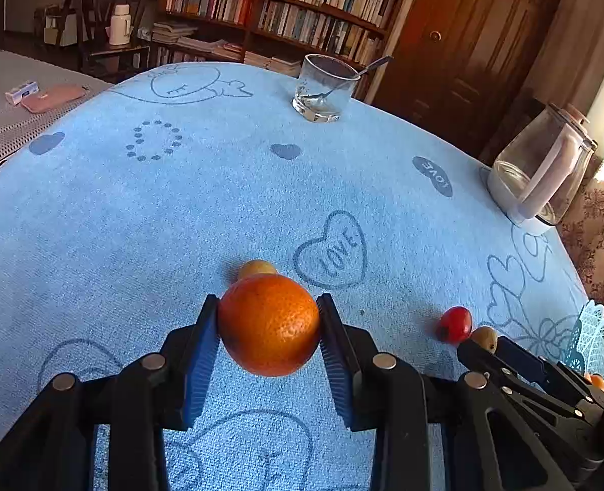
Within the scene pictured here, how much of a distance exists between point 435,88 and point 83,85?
1.926 metres

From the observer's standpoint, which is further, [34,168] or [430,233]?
[430,233]

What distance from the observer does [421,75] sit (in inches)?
64.19

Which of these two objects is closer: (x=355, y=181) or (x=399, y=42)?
(x=355, y=181)

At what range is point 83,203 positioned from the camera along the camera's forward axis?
182 mm

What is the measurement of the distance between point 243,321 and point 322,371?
97 mm

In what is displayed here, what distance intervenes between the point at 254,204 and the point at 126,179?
0.105 meters

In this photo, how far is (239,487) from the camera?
0.385 ft

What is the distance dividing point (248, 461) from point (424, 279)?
0.198 m

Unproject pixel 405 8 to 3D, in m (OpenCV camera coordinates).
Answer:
(0.661, -1.364, 1.362)

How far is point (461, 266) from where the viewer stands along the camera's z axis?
0.282m

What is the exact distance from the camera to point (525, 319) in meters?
0.264

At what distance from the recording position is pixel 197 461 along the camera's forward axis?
4.72 inches

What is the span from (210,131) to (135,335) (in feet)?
0.704

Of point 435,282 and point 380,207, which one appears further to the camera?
point 380,207

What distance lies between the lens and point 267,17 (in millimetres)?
1533

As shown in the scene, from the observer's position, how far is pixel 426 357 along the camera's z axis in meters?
0.205

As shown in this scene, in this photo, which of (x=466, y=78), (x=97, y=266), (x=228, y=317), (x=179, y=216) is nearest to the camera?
(x=228, y=317)

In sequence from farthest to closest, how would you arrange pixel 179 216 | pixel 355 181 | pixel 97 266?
pixel 355 181 > pixel 179 216 > pixel 97 266

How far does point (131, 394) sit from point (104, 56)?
190.9 centimetres

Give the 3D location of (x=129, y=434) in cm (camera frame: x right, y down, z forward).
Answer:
(-3.4, 4.1, 4.9)

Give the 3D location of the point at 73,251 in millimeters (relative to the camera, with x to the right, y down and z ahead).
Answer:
(-145, 6, 159)

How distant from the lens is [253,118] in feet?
1.093
